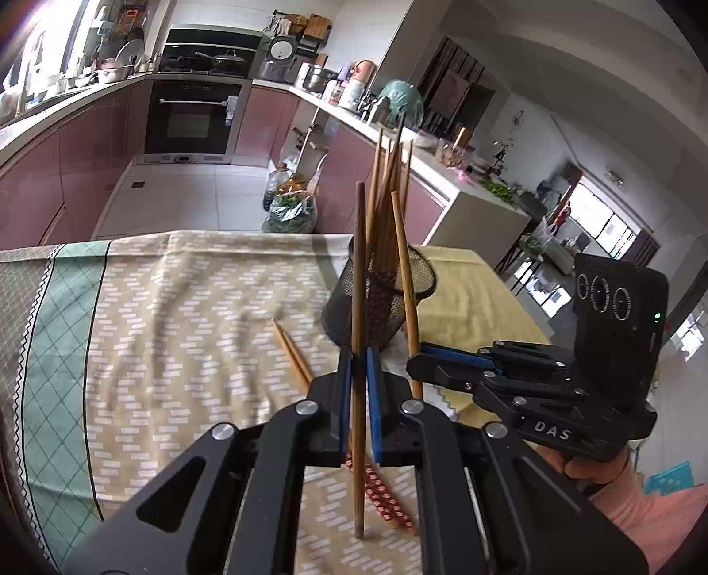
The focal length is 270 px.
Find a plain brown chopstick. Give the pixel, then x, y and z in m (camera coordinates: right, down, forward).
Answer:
[359, 274], at (0.002, -0.005, 0.142)

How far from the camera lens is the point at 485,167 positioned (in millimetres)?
2199

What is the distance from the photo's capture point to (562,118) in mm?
2901

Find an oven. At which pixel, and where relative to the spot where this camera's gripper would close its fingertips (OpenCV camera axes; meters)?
(190, 115), offset (-1.317, -1.381, 1.413)

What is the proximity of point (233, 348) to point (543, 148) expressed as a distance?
6.198 meters

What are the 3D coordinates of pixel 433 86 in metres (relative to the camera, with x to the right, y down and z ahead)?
(1.014, -2.627, 2.786)

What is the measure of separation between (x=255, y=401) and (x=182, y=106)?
2.321 meters

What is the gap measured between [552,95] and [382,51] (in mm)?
3076

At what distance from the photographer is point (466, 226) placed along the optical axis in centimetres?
83.7

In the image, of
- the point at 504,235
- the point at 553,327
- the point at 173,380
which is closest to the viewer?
the point at 173,380

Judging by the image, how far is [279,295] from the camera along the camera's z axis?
0.291 meters

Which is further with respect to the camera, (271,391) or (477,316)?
(477,316)

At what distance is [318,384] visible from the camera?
9.7 centimetres

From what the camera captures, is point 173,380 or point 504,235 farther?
point 504,235

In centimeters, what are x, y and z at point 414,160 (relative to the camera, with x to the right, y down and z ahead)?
(19.0, -41.0, 81.8)

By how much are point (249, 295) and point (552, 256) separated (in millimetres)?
4827

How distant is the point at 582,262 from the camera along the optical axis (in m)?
0.152

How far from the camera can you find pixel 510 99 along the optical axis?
3.307 metres

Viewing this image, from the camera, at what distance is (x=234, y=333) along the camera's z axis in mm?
234

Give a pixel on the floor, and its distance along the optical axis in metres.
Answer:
[240, 203], 1.691 metres
